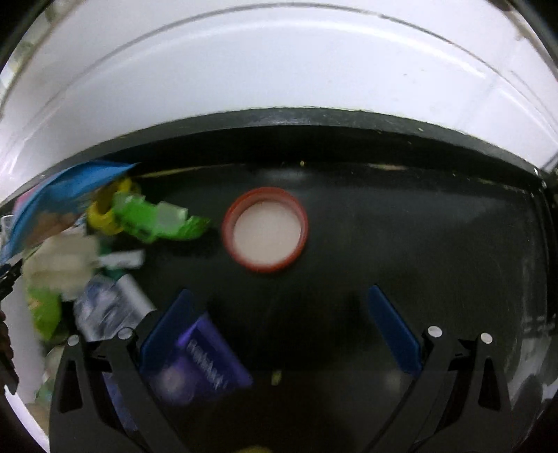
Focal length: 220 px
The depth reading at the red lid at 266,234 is 0.141 m.
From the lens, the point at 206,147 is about 0.140 m away.
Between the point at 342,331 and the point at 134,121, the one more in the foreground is the point at 342,331.
